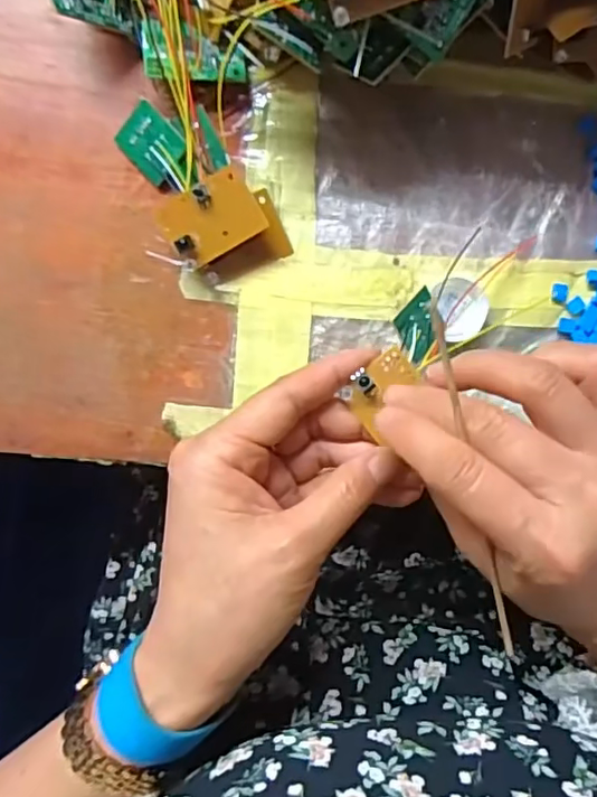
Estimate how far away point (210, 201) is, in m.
0.28
